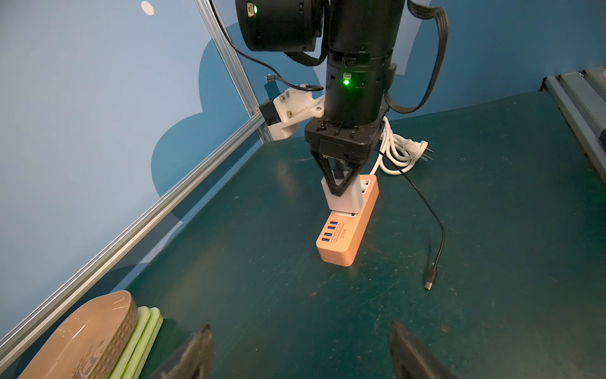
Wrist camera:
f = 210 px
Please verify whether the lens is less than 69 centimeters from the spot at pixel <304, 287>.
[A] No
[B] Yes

B

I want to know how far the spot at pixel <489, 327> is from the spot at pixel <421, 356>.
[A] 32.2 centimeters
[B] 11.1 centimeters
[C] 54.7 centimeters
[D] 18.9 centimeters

D

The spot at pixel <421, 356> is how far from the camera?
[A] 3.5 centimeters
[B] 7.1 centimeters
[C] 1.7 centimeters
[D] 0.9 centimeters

B

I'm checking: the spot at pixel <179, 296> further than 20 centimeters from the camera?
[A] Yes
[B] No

A

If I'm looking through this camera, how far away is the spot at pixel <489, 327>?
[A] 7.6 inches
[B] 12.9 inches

A

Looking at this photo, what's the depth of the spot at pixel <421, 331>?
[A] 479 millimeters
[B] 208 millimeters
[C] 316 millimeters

B

